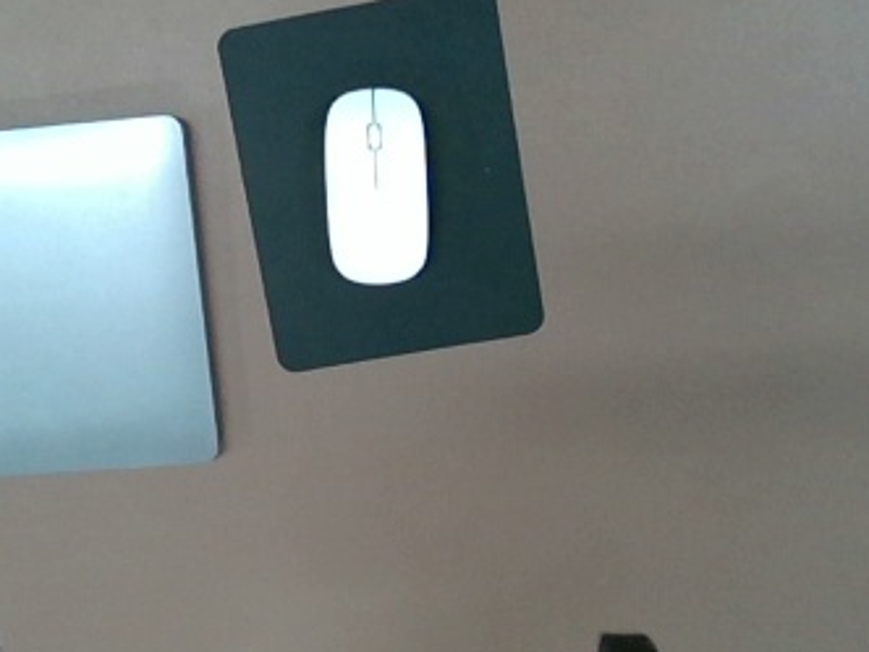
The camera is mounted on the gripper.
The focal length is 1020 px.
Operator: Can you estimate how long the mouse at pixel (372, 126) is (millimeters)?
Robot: My estimate is 114 millimeters.
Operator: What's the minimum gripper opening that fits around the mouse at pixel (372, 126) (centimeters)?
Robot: 5.9 centimeters wide.
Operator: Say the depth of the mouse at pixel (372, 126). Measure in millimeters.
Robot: I'd estimate 583 millimeters.
